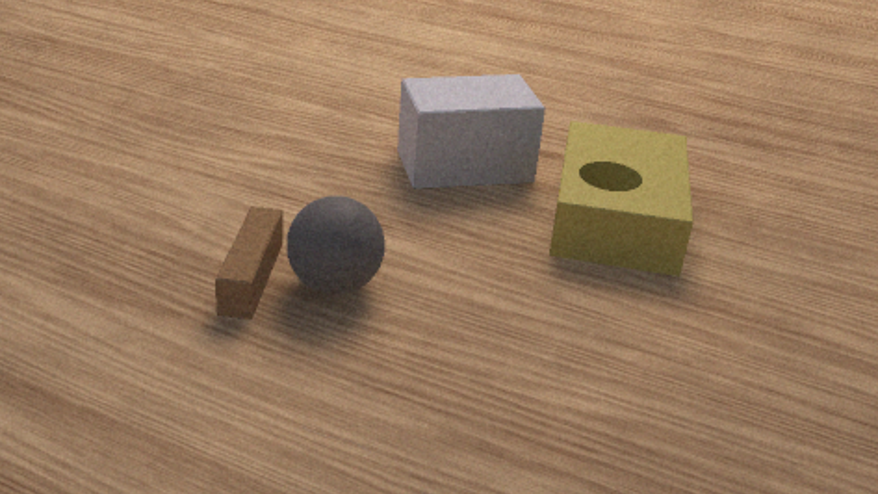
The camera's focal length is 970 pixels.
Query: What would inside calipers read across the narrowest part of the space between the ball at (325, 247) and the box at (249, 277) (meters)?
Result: 0.008m
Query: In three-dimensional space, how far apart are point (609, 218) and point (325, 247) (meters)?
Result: 0.125m
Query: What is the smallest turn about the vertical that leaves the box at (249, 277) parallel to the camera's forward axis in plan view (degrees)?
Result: 2°
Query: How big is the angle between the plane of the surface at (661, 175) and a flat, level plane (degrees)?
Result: 0°
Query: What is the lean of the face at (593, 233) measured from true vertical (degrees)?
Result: 0°
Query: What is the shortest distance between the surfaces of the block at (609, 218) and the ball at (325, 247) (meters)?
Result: 0.077m
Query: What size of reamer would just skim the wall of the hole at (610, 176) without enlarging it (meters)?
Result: 0.028m
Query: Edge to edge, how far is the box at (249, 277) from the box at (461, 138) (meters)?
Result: 0.079m
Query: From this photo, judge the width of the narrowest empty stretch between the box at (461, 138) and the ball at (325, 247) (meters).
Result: 0.070m
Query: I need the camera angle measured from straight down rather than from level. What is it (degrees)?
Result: 57°
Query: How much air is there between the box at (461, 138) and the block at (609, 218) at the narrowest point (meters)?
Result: 0.012m
